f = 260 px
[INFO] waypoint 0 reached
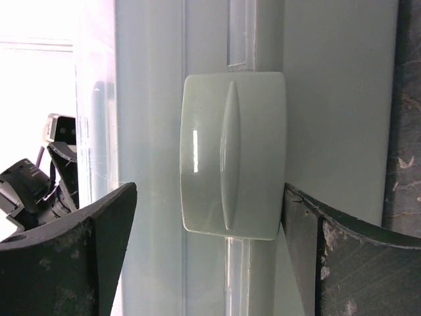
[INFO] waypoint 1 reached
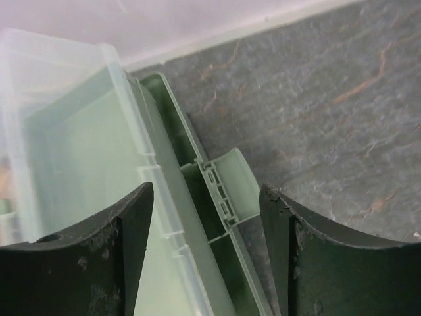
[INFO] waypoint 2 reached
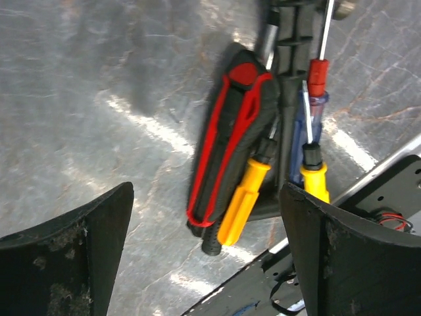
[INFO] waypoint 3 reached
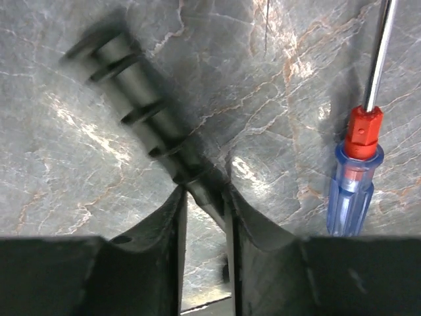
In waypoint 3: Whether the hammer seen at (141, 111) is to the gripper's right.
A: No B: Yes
A

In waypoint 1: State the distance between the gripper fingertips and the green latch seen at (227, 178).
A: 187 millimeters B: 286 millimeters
A

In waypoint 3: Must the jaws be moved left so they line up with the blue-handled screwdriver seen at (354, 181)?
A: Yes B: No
B

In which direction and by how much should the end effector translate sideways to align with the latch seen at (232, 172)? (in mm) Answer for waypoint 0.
Right by 14 millimeters.

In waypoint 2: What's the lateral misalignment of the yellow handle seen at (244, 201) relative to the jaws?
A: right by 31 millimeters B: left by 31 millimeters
A

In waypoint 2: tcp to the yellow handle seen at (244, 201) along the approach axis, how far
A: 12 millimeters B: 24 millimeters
B

